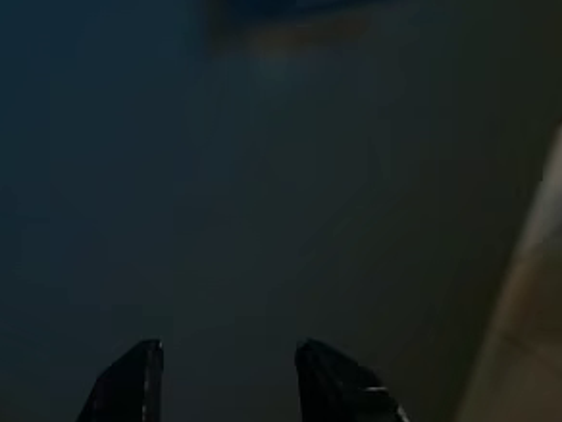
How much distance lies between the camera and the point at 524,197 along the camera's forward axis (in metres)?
0.383

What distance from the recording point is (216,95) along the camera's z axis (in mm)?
200

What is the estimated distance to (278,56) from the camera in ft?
0.684

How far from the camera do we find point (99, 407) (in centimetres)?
8.7

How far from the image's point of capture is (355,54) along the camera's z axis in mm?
229
